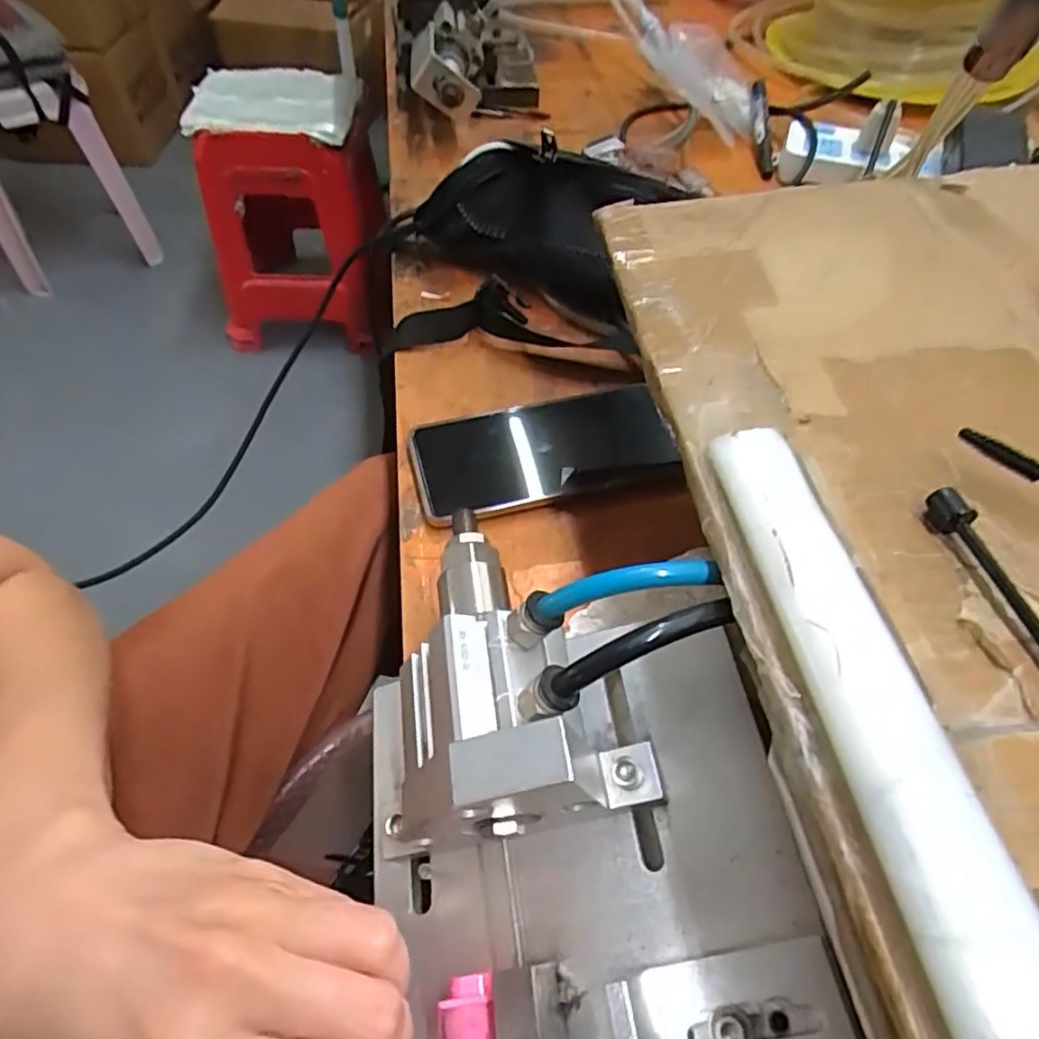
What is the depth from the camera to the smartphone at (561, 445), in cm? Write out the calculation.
Opposite edges: (415, 480), (667, 426)
Actual size parallel to the image plane: about 15.9 cm
Size in the image = sqrt((667 - 415)^2 + (480 - 426)^2) = 258 px
Focal length: about 650 px
Distance from the camera = focal length * actual size / size in the image = 650 * 15.9 / 258 = 40.1 cm
